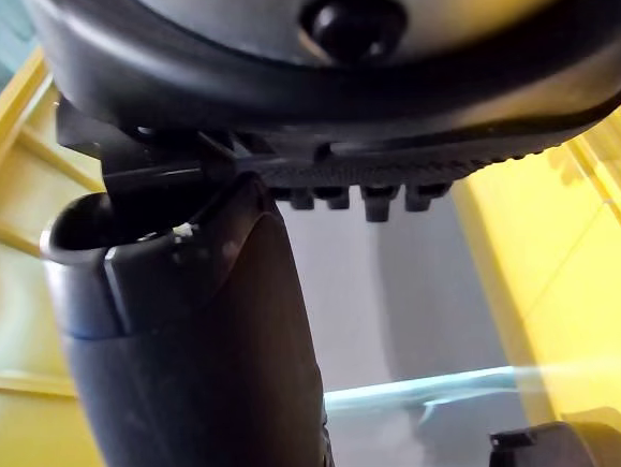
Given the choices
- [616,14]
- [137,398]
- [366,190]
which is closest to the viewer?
[616,14]

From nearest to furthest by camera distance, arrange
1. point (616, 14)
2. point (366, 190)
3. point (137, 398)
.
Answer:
point (616, 14) < point (137, 398) < point (366, 190)

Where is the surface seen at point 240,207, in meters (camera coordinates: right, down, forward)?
(-0.015, -0.006, 0.071)

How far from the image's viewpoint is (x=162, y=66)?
0.170 ft

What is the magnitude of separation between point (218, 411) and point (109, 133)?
64 mm

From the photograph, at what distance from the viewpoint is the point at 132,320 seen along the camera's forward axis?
0.206 ft

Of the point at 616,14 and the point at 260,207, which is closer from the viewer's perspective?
the point at 616,14

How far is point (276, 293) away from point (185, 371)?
0.03 meters

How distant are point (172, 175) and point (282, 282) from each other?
37 millimetres

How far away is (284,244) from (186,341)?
0.112ft

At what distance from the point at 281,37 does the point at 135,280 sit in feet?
0.16

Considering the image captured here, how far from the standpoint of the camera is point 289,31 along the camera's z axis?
4.7cm

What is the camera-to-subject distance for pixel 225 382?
0.233 feet

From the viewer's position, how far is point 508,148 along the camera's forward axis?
68 millimetres

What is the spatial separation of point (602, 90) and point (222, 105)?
0.07m

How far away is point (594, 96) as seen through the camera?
60 mm

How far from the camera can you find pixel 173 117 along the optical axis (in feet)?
0.20

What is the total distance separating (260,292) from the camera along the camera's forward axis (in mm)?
77

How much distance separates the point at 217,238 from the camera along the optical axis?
6.6cm

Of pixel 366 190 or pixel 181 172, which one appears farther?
pixel 366 190

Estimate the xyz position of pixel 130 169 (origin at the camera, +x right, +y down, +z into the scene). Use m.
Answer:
(-0.037, -0.013, 0.068)

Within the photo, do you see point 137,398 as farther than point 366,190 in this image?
No

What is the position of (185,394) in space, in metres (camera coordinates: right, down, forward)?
(-0.026, 0.033, 0.068)
